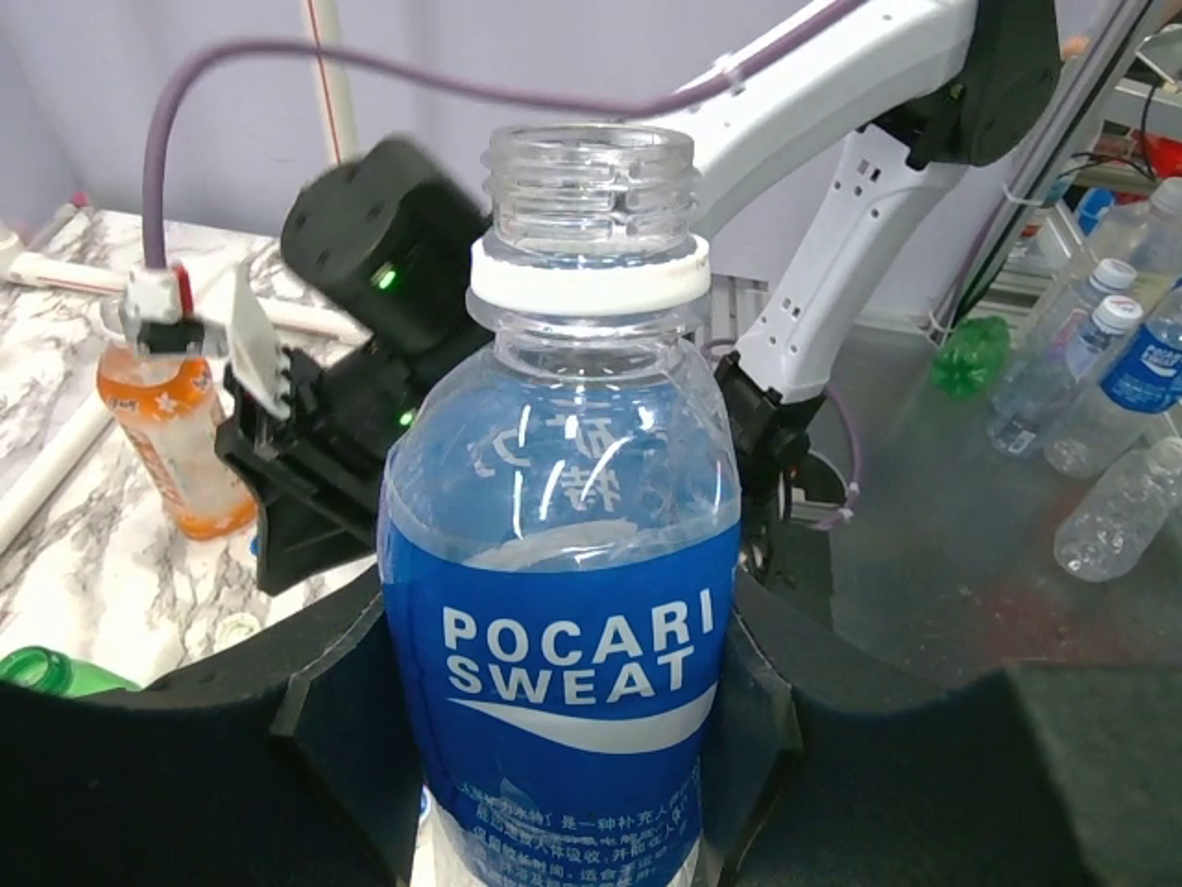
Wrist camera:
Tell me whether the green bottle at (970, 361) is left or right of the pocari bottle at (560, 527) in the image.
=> right
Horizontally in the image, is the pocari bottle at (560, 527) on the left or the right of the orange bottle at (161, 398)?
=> right
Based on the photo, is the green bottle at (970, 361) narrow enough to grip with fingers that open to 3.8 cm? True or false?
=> false
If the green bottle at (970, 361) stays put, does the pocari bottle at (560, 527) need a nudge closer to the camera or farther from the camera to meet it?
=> farther
